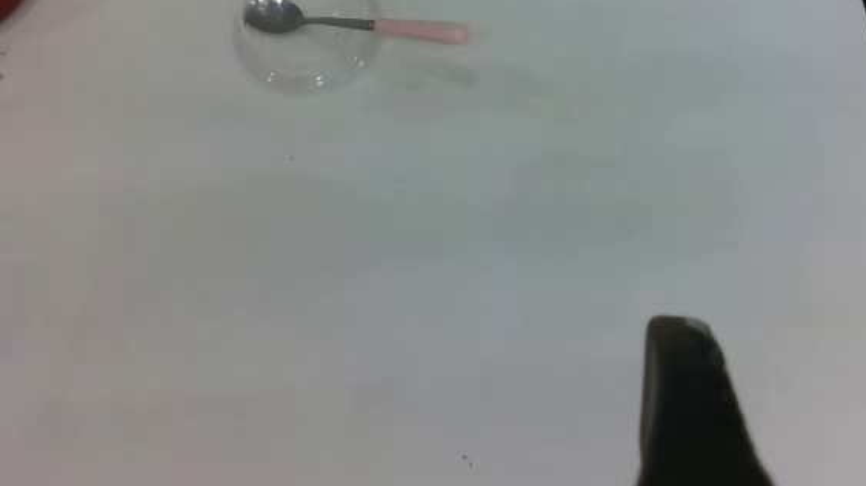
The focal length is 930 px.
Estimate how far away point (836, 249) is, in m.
0.49
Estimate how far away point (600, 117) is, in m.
0.53
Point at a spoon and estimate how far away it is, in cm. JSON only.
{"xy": [268, 14], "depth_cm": 57.0}
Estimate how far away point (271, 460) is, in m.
0.44
